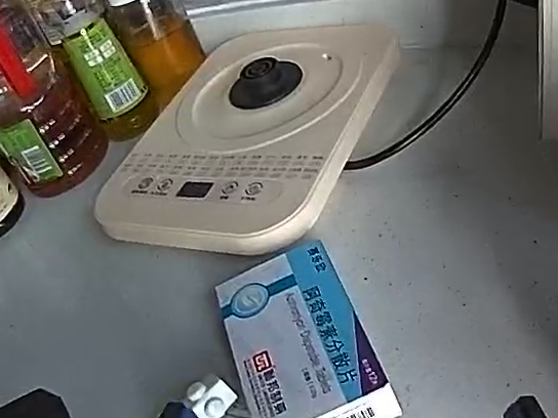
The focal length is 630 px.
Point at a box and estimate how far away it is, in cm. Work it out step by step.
Position in the image: (310, 369)
Edges: (240, 380), (360, 324)
Size in pixels = √((360 − 240)² + (380 − 324)²) = 132 px
True size ≈ 6.3 cm
Depth = focal length × true size / size in pixels = 630 × 6.3 / 132 = 30.1 cm
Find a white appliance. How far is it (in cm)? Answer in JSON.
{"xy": [242, 161], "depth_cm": 40.0}
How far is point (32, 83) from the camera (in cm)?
42.9
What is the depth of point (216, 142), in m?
0.42
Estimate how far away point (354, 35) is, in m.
0.47
